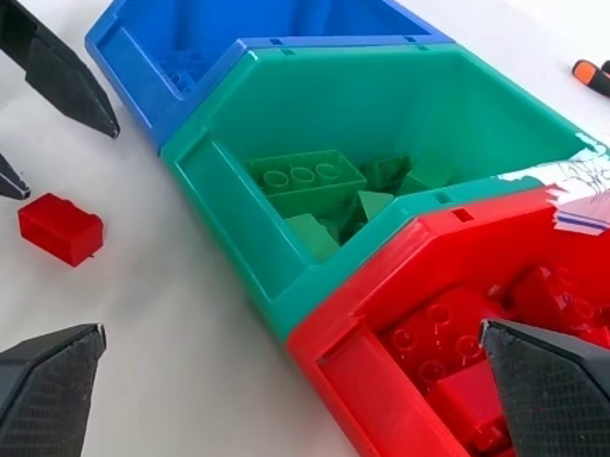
**To check whether a tray fits between them, you run a ruler from the small red block at (55, 225) toward the green block at (487, 136). Which way in the picture does it point, right or left?**
Right.

**If the arm must stay on the far side of the small red block at (55, 225) from the blue block at (185, 20), which side of the small red block at (55, 225) should it be on, left or right?**
Left.

**Turn the image upside down: which of the green block at (487, 136) or the blue block at (185, 20) would now appear higher?**
The green block.

**Compared with the spot now at the image centre, does the blue block at (185, 20) slip out of the picture earlier or later when the camera turns left?**
Later.

**If a loop walks image rows from top to bottom, which of the small red block at (55, 225) or the green block at (487, 136) does it hit last?**
The small red block.

